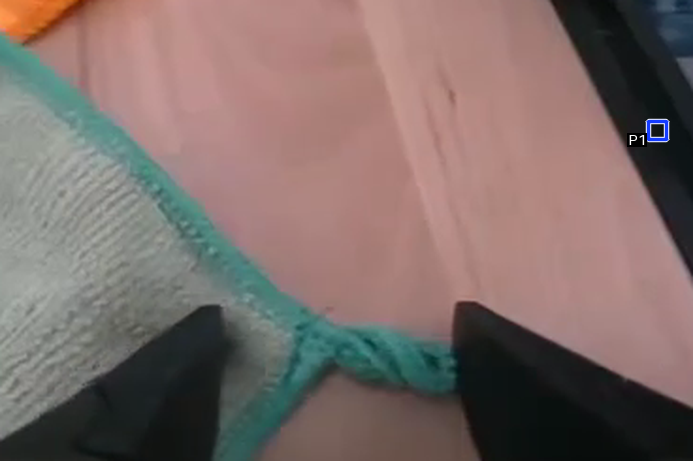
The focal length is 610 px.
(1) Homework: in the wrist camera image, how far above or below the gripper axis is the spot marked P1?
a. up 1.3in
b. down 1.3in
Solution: a. up 1.3in
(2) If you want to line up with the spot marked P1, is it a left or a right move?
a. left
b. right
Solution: b. right
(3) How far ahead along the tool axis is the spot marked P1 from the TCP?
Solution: 0.7in
